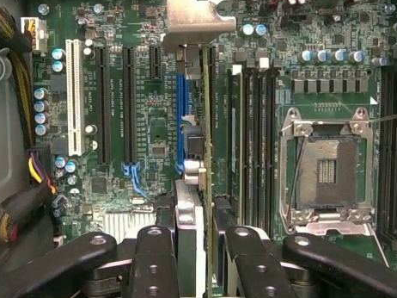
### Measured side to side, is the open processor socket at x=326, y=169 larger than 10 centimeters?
no

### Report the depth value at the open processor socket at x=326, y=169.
270 millimeters

